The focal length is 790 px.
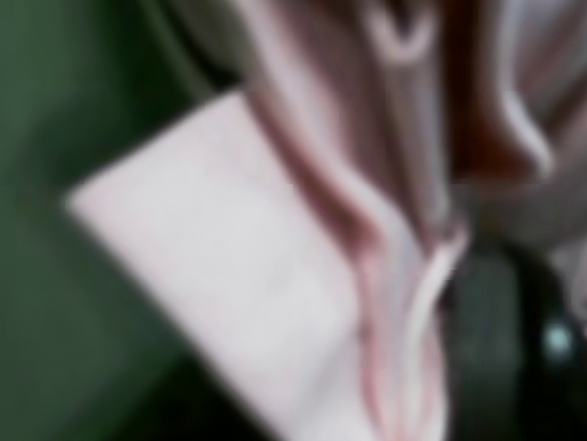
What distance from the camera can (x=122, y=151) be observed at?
0.104 m

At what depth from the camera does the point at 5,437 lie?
0.098 metres

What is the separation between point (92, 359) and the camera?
0.102m

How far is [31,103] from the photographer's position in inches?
4.22

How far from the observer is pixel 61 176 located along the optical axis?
10.6 cm
